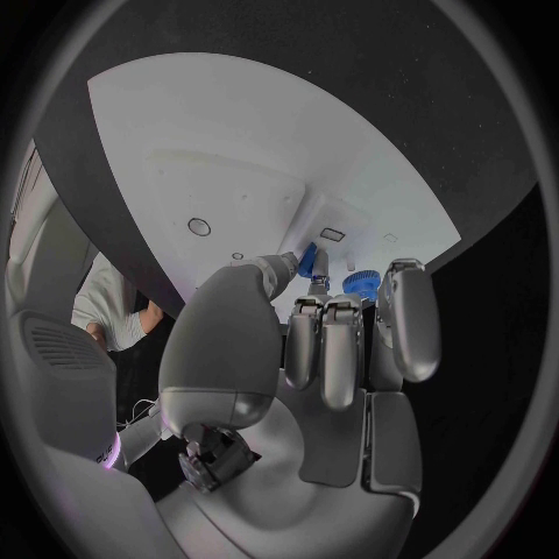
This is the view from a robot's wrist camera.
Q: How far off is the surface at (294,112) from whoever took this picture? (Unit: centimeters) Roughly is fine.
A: 6 centimetres
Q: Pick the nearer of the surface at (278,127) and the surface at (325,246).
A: The surface at (278,127)
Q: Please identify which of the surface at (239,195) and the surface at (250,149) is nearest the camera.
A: The surface at (250,149)
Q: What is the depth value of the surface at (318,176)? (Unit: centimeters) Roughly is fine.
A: 10 centimetres
